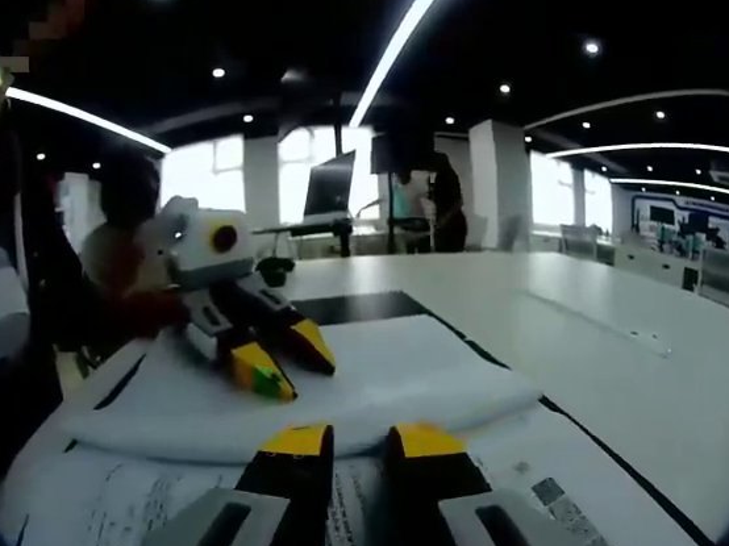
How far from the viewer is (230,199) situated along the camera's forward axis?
13.692 feet

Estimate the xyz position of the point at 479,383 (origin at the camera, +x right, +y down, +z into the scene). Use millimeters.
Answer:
(80, 75, 170)

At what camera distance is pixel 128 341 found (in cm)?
24.6

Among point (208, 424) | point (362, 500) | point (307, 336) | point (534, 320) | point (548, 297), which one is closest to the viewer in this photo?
point (362, 500)

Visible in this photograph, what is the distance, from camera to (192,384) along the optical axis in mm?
170

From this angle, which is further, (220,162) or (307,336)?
(220,162)

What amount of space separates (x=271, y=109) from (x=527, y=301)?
430.9 centimetres

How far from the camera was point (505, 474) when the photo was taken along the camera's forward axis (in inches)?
3.62

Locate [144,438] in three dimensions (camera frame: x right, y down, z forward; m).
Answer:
(-0.133, 0.095, 0.104)

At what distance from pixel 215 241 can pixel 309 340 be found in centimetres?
11.7

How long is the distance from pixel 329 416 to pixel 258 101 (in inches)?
167.31

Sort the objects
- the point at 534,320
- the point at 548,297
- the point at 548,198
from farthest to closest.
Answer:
the point at 548,198, the point at 548,297, the point at 534,320

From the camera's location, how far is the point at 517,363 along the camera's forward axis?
7.66 inches

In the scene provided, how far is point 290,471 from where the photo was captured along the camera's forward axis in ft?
0.232

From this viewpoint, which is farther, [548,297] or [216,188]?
[216,188]

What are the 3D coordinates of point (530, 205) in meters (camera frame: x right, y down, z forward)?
(2.767, -1.175, 3.966)

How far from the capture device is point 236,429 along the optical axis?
12.7 cm

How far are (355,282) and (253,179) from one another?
445.2cm

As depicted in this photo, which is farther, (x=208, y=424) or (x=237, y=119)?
(x=237, y=119)

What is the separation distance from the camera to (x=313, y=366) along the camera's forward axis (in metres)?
0.207

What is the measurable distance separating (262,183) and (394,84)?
2605 mm

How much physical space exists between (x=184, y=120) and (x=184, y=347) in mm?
4578

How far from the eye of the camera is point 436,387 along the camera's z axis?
17.0cm
